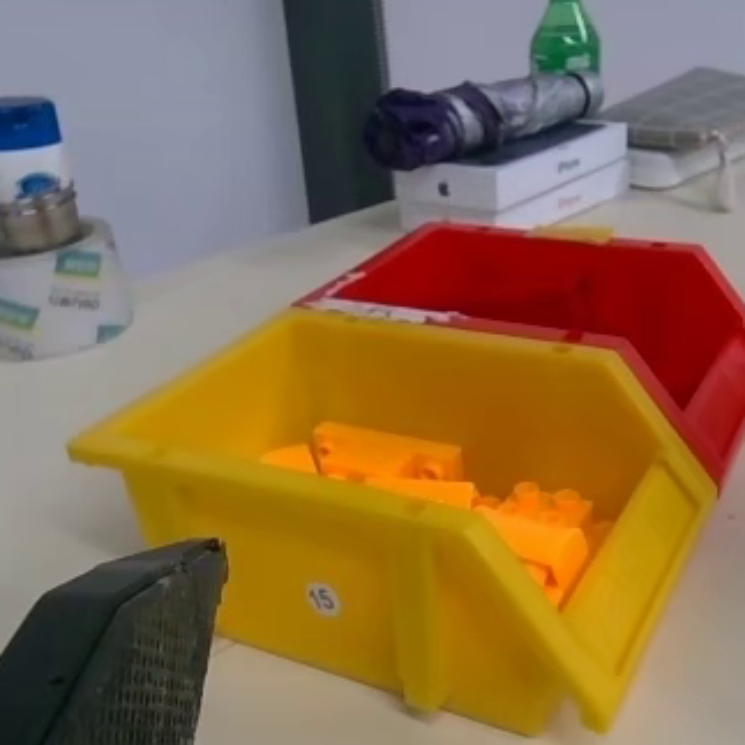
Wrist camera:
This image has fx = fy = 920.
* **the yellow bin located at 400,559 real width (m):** 0.180
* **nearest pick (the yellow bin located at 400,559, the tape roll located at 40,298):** yellow bin
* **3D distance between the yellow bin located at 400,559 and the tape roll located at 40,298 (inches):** 14.8
